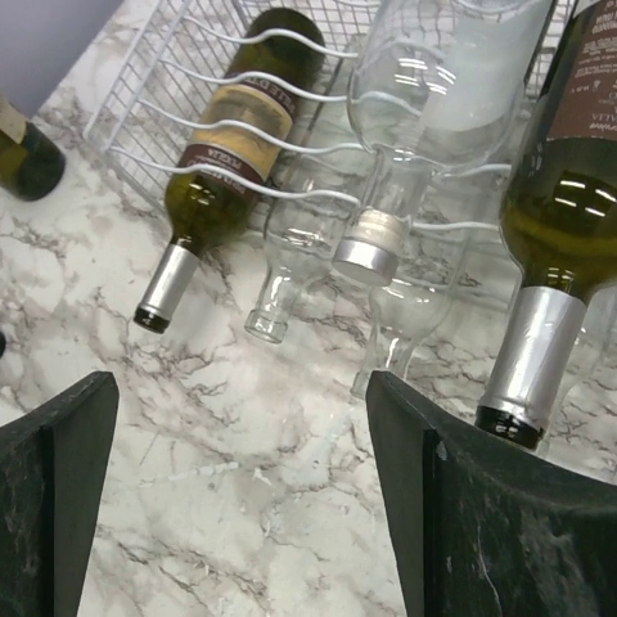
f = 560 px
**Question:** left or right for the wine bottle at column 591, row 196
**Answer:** right

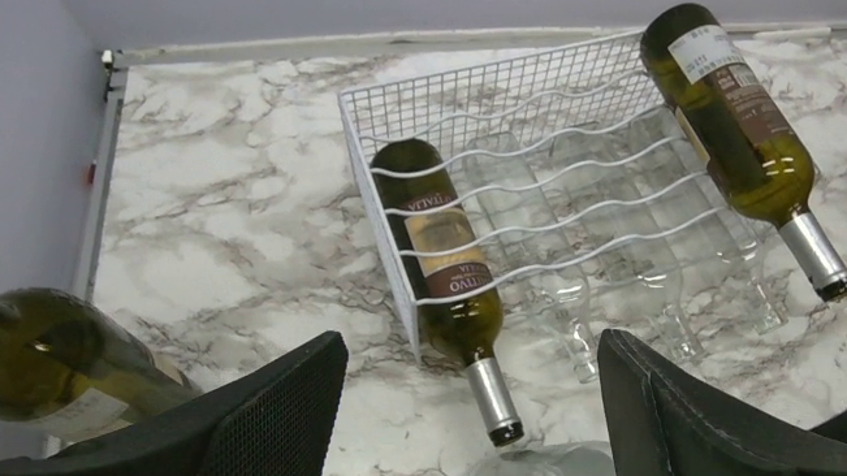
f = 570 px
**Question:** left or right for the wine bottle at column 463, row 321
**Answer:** left

